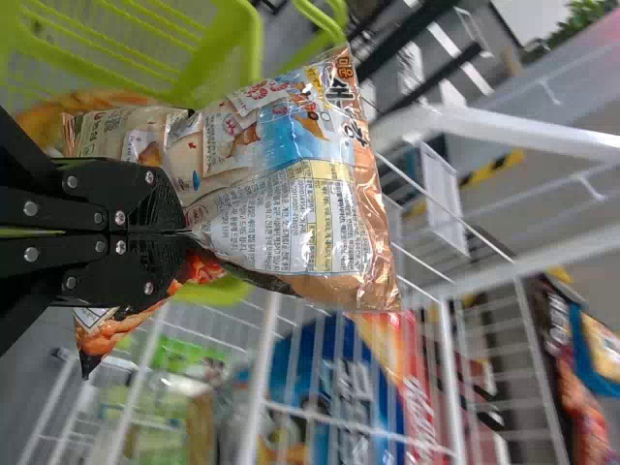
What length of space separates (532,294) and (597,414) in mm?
361

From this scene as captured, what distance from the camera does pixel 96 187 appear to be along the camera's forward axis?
12.1 cm

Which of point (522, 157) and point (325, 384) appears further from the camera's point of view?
point (522, 157)

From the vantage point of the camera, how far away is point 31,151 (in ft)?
0.32

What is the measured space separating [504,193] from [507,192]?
0.59 inches

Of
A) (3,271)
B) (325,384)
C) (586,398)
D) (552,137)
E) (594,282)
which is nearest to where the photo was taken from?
(3,271)

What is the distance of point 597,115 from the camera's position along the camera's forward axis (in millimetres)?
1626

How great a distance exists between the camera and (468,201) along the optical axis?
1.99 m

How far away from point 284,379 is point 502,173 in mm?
1828

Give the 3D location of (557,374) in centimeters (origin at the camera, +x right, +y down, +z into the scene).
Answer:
(67.8, 40.3, 105.4)

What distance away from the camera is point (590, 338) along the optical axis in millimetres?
1137

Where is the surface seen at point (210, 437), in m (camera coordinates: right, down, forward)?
(-0.120, 0.241, 0.440)

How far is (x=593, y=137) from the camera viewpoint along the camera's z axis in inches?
10.89

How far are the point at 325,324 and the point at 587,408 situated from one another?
965 mm

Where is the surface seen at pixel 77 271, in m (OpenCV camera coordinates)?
(-0.071, 0.013, 0.114)

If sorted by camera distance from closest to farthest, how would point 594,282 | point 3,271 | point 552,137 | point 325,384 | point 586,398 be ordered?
1. point 3,271
2. point 552,137
3. point 325,384
4. point 586,398
5. point 594,282

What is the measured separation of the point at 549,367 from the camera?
1.06 metres

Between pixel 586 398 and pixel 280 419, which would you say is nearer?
pixel 280 419

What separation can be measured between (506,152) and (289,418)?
6.299 ft

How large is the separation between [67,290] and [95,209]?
2.6cm

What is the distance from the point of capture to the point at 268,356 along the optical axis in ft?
0.93

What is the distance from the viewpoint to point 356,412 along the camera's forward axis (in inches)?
14.83

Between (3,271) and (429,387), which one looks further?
(429,387)
